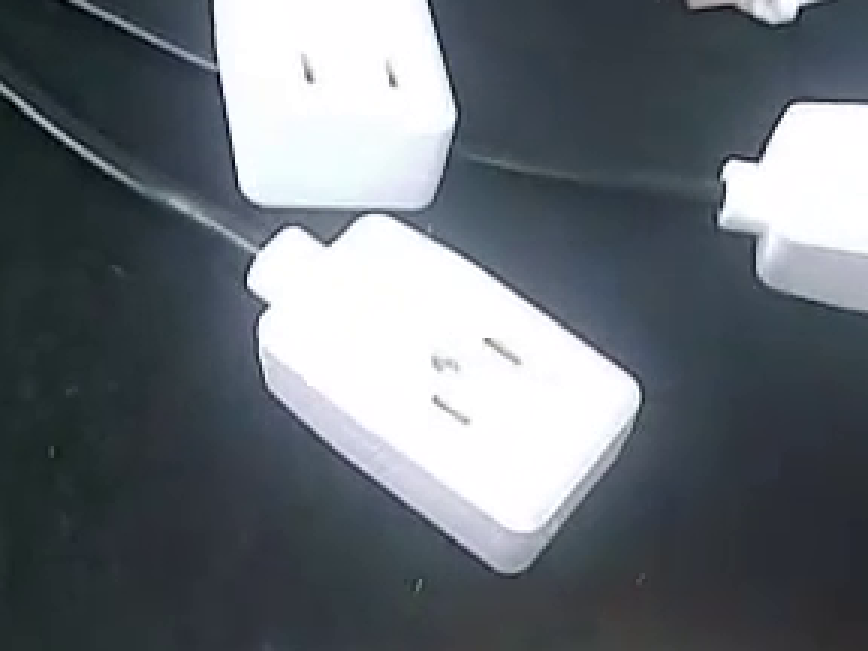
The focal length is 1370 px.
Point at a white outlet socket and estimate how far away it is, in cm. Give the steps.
Location: (453, 390)
Endpoints: (268, 251), (586, 491)
Apparent span = sqrt((586 - 268)^2 + (491 - 251)^2) = 398 px
Actual span ≈ 5.6 cm
Distance = focal length * actual span / apparent span = 1370 * 5.6 / 398 = 19.3 cm
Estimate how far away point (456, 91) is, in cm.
22.4
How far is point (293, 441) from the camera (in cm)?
19.6
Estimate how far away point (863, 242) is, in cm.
21.3
